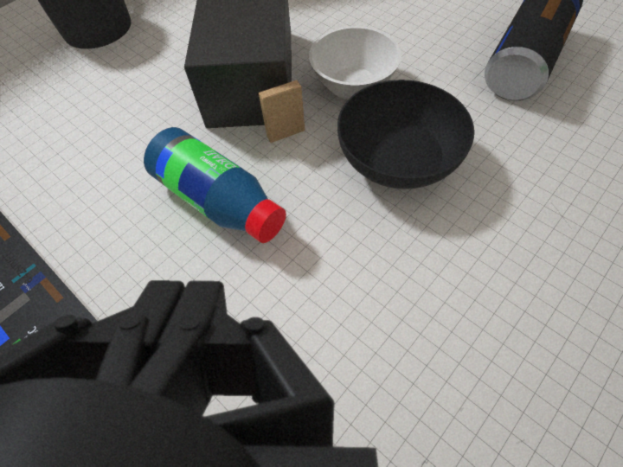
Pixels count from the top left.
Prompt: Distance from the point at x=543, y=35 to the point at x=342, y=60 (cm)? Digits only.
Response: 17.9

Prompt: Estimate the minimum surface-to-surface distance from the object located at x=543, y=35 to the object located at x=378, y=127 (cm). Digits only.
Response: 6.3

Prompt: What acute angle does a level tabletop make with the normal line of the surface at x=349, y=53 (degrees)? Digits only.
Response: 33

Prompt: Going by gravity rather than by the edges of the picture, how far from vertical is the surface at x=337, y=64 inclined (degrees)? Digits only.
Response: 36

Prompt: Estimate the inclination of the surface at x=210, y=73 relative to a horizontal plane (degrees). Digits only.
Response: 90

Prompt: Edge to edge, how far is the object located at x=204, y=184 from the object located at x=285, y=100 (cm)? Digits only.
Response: 5.0

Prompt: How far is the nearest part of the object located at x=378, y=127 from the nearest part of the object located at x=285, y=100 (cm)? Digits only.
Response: 3.6

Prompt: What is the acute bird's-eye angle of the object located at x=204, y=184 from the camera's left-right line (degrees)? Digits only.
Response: 39

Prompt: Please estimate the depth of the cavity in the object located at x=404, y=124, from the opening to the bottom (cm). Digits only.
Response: 3.2

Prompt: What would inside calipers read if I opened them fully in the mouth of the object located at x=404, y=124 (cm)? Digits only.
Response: 10.3

